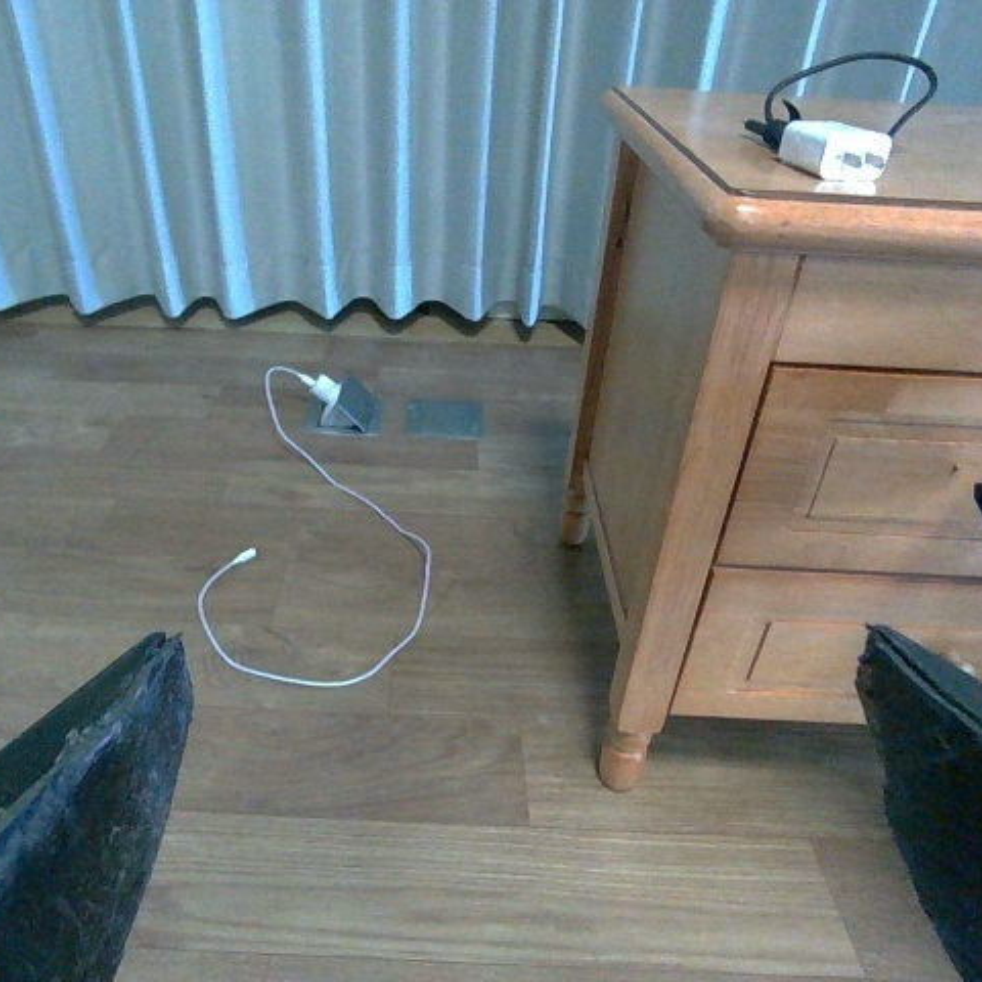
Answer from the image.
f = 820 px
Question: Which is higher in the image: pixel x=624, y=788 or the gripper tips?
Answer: the gripper tips

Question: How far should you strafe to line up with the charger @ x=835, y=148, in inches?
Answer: 8.1 in right

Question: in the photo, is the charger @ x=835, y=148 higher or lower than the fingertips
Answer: higher

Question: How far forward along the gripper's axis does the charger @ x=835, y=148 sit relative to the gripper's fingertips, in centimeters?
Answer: 38.6 cm

